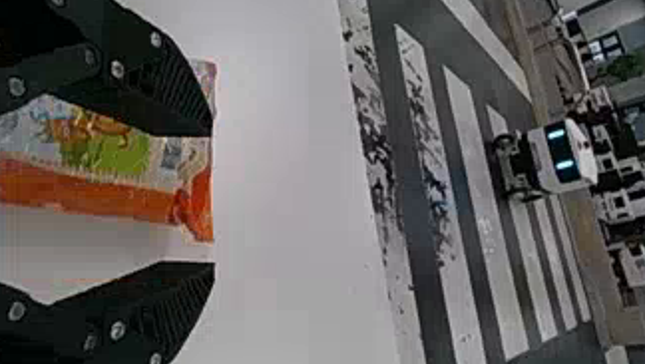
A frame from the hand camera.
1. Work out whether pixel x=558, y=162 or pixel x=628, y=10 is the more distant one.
Pixel x=628, y=10, by depth.
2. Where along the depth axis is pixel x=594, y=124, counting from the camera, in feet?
25.4 ft, roughly.
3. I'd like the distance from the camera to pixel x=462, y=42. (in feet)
Around 13.4 ft.
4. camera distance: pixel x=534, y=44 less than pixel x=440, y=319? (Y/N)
N
